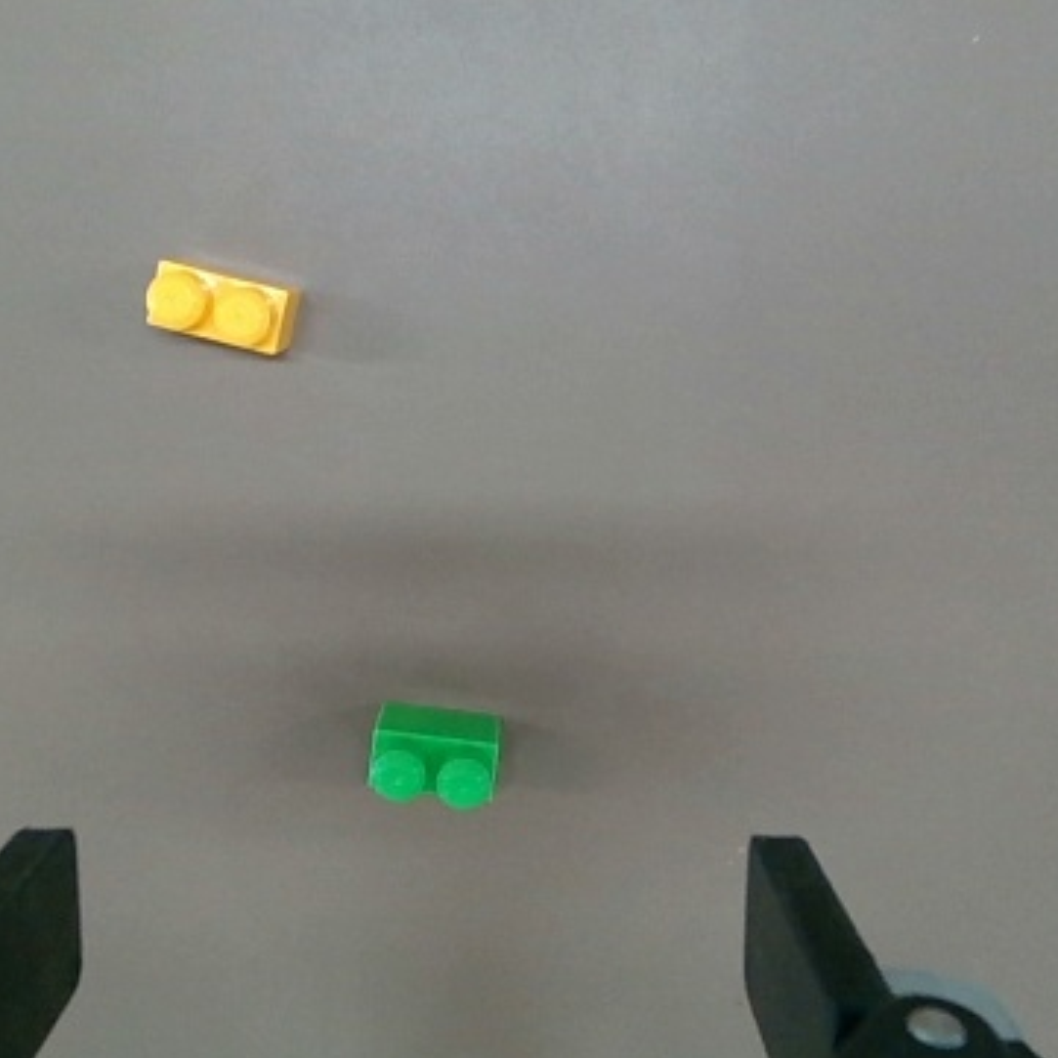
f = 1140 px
1. The green brick — how wide is it in reality (inches)?
About 1.6 inches.
2. How far from the camera would you say the green brick is (inches)?
About 21.9 inches.
3. Compute the real length of the green brick. Answer in inches.
About 2.4 inches.
4. What is the depth value of the yellow block (inches)?
About 20.5 inches.
